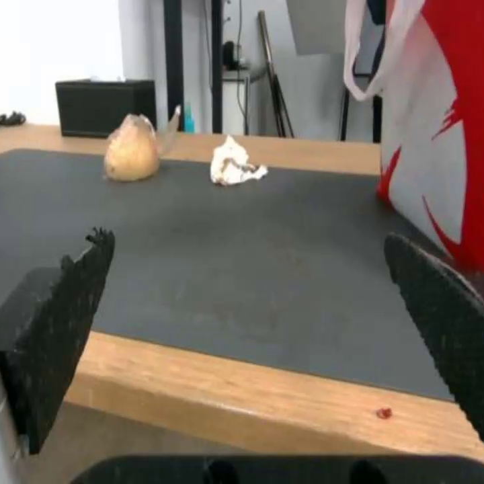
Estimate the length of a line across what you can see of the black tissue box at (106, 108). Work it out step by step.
True span: about 22.5 cm
Edge pixels: (58, 108), (155, 108)
Span in the image = 155 - 58 = 97 px
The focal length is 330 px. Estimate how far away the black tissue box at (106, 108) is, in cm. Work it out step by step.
Distance = focal length * true span / span in the image = 330 * 22.5 / 97 = 76.5 cm
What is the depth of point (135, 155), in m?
0.503
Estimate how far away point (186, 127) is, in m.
1.063
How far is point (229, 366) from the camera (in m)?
0.229
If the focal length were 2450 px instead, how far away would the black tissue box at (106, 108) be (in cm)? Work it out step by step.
Distance = focal length * true span / span in the image = 2450 * 22.5 / 97 = 568.3 cm
